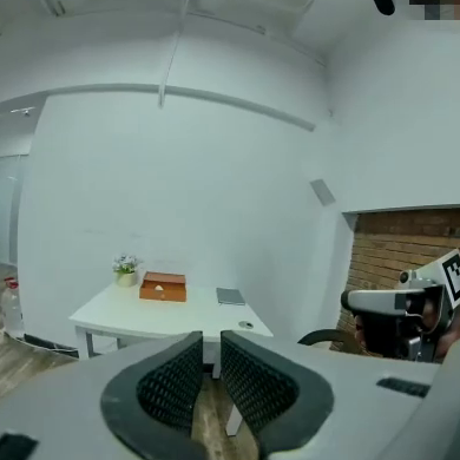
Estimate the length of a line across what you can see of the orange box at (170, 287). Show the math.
Actual size ≈ 25.6 cm
Edge pixels: (142, 284), (186, 289)
Size in the image = √((186 − 142)² + (289 − 284)²) = 44 px
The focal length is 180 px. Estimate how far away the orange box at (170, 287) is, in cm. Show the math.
Depth = focal length × actual size ÷ size in the image = 180 × 25.6 ÷ 44 = 104.7 cm
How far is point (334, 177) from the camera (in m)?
1.161
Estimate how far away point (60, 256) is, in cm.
109.4
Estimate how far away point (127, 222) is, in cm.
113.8
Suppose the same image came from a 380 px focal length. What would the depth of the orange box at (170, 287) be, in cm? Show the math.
Depth = focal length × actual size ÷ size in the image = 380 × 25.6 ÷ 44 = 221.1 cm
